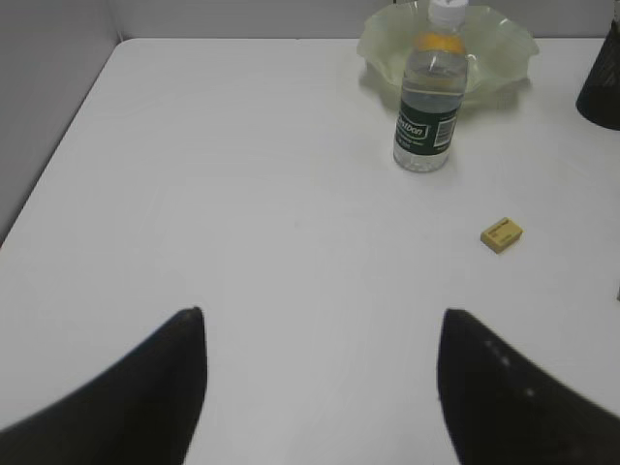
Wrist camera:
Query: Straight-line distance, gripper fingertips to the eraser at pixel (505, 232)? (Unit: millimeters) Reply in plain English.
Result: Measured at the fingertips, my distance to the eraser at pixel (505, 232) is 359 millimeters.
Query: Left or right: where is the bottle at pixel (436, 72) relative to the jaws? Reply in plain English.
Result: With respect to the fingers, the bottle at pixel (436, 72) is located on the right.
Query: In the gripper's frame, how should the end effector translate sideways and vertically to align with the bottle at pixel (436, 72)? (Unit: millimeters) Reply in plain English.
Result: To line the gripper up with the bottle at pixel (436, 72) in its own frame, it should move 108 millimeters right and 39 millimeters up.
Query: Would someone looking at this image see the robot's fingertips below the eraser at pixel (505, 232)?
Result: Yes.
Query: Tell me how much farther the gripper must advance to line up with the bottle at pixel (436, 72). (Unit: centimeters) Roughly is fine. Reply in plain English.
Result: To be level with the bottle at pixel (436, 72), the gripper must still advance 35 centimeters.
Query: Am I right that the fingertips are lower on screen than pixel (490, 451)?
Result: No.
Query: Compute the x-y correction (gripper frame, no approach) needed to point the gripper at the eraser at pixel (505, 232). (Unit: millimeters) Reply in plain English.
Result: In the tool frame, pointing the fingers straight at the eraser at pixel (505, 232) calls for a shift of 173 millimeters right and 97 millimeters down.
